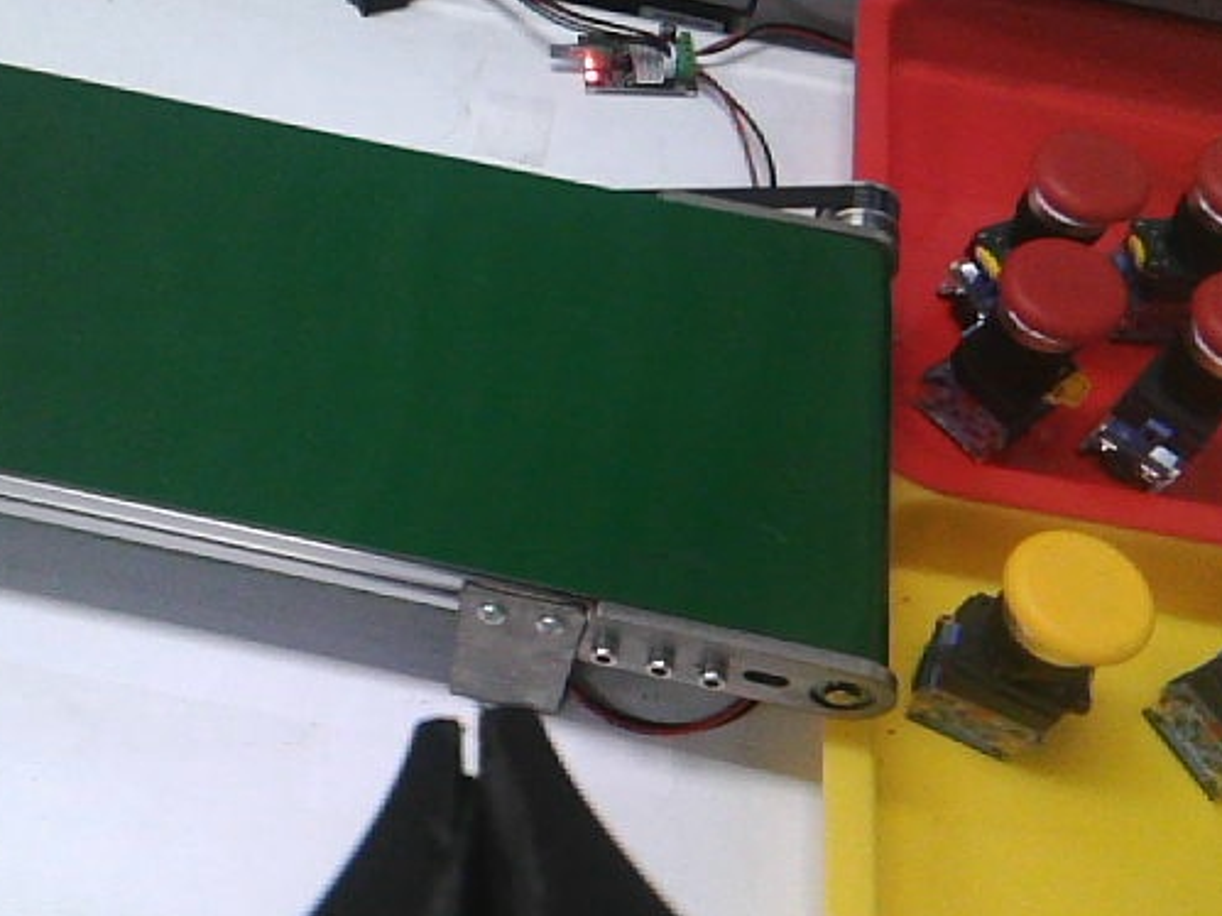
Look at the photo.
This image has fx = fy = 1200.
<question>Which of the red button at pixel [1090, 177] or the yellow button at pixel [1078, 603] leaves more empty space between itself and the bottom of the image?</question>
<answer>The red button.</answer>
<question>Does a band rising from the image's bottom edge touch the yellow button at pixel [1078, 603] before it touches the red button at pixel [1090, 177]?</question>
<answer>Yes.</answer>
